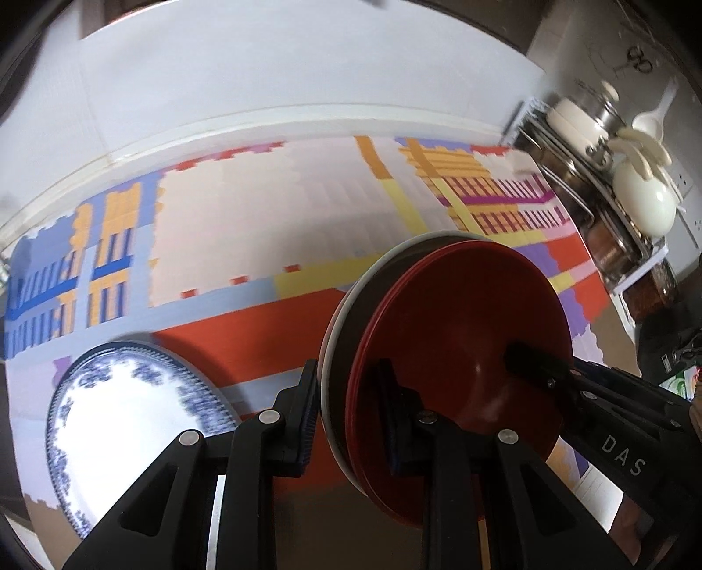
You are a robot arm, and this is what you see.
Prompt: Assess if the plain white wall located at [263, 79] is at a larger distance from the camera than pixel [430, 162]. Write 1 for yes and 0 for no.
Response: 0

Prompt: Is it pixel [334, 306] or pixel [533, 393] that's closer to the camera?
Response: pixel [533, 393]

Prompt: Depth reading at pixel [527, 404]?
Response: 117 mm

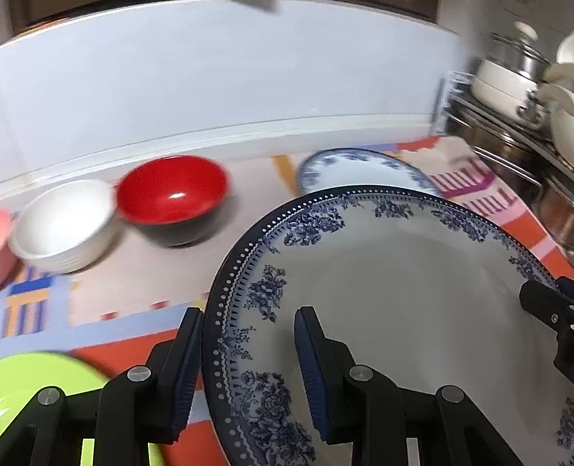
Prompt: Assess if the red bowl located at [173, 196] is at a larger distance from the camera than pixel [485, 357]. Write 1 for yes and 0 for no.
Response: 1

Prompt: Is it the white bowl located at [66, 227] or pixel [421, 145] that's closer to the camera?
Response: the white bowl located at [66, 227]

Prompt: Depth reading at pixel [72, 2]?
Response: 234 mm

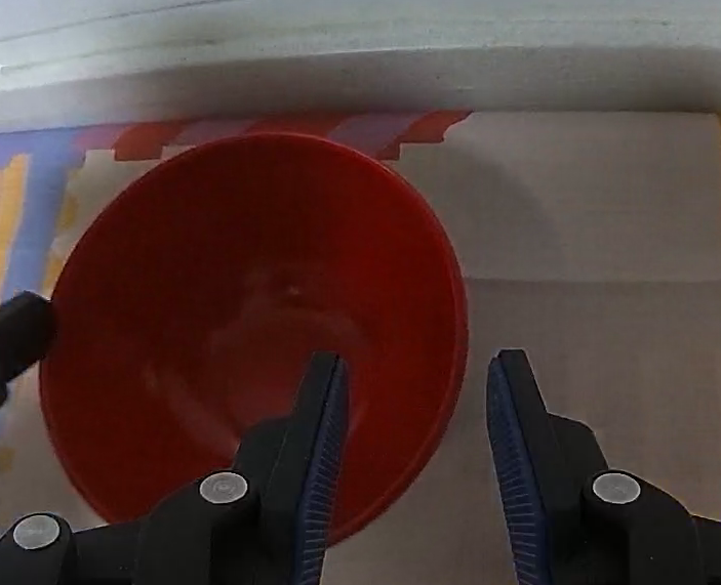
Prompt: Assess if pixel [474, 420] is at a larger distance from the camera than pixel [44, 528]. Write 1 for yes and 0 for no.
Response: 1

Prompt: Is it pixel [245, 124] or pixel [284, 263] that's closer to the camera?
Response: pixel [284, 263]

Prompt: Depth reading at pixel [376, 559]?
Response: 187 mm

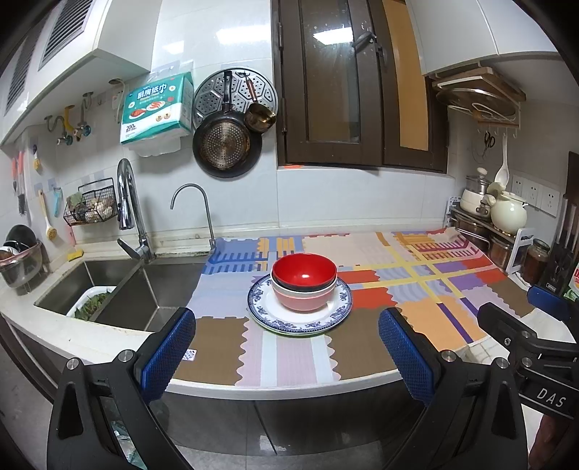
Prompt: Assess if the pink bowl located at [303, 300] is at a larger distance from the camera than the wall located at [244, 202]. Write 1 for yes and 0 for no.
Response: 0

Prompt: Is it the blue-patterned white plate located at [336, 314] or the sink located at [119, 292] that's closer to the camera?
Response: the blue-patterned white plate

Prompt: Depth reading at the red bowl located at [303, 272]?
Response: 455 mm

